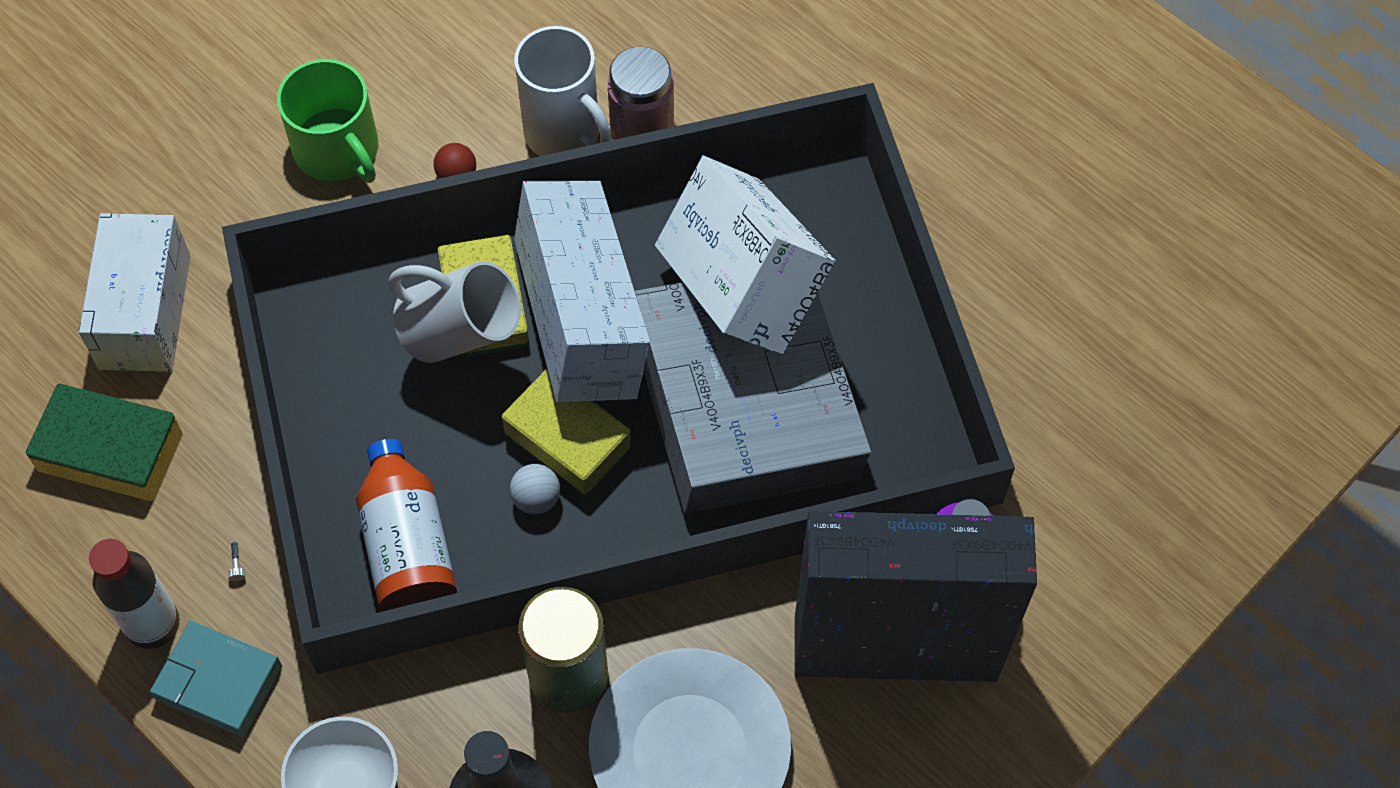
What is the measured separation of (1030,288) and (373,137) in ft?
2.04

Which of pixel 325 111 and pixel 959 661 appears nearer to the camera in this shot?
pixel 959 661

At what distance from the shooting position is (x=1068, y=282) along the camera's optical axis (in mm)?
1907

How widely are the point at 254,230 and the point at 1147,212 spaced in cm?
81.3

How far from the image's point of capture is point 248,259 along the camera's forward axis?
6.168 feet

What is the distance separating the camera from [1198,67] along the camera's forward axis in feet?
6.61

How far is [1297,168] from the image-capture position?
1.96 m

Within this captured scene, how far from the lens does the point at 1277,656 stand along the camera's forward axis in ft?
8.69

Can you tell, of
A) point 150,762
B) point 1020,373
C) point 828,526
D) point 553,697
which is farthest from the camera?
point 150,762

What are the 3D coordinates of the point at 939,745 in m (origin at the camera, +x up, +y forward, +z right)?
(-0.288, 1.713, 0.196)

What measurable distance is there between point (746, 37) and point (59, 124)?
658 millimetres

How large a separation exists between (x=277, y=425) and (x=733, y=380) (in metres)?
0.40

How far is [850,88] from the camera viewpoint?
75.22 inches

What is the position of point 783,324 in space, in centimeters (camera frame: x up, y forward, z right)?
(5.8, 174.8, 7.0)

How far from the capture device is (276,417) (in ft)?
5.96

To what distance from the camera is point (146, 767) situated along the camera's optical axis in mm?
2576

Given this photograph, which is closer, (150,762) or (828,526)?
(828,526)
